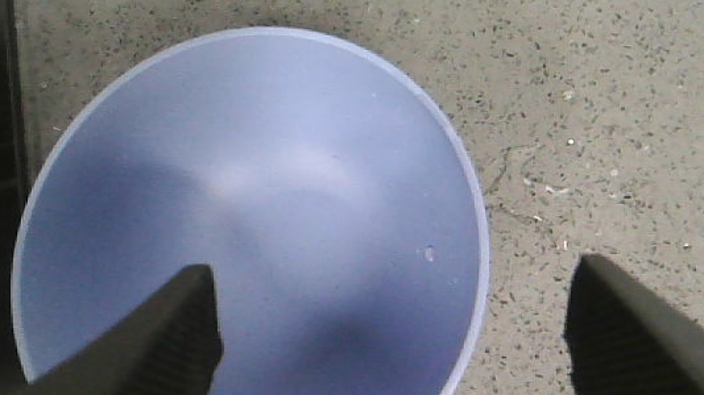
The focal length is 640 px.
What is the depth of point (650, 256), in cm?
26.4
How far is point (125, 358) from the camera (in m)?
0.082
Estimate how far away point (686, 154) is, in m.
0.275
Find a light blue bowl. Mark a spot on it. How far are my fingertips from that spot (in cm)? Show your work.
Where the fingertips would meet: pixel (401, 306), depth ≈ 11.7 cm
Light blue bowl: pixel (274, 157), depth ≈ 27.7 cm
Ahead = object depth - fingertip depth = 27.7 - 11.7 = 16.0 cm
Right of the fingertips ≈ -5.4 cm
Down from the fingertips ≈ -2.1 cm
Total distance = sqrt(ahead^2 + right^2 + down^2) = sqrt(16.0^2 + (-5.4)^2 + (-2.1)^2) = 17.0 cm
